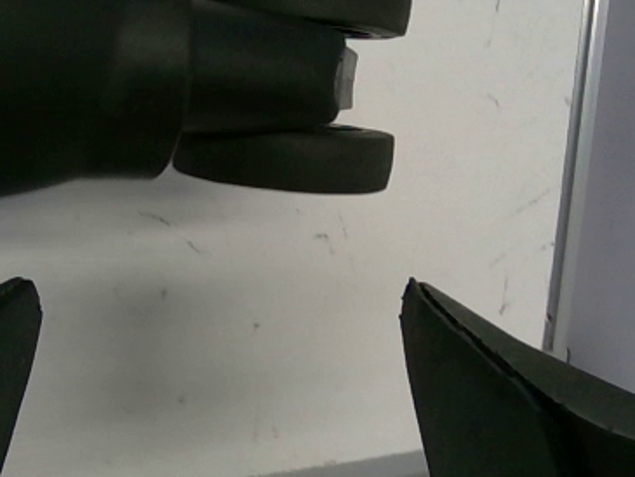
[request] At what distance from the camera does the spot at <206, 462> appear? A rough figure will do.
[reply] Approximately 35 centimeters
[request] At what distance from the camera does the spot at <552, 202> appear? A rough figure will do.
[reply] Approximately 40 centimeters
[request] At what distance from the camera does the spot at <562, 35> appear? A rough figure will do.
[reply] Approximately 37 centimeters
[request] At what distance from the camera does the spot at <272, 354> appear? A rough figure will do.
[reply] Approximately 35 centimeters
